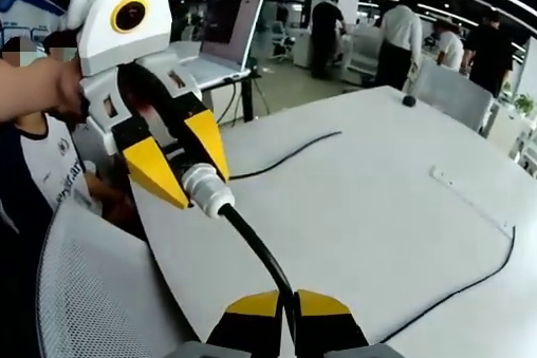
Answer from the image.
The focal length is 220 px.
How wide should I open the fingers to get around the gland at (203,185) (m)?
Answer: 0.019 m
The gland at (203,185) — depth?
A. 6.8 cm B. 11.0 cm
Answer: B. 11.0 cm
